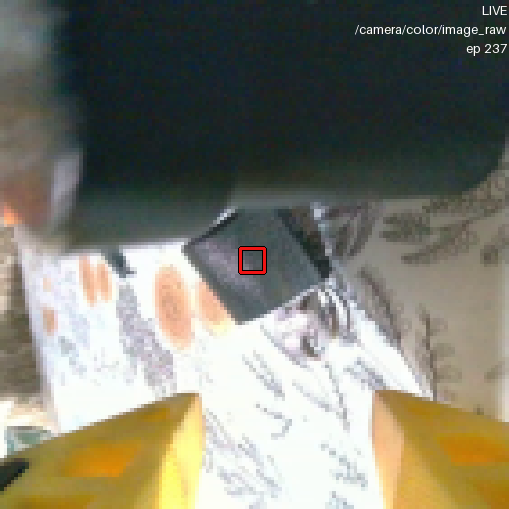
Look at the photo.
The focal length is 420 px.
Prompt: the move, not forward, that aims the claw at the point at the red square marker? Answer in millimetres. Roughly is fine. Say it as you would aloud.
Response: left: nine millimetres and up: twenty-four millimetres

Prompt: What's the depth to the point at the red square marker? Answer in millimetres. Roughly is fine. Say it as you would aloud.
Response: one hundred nine millimetres

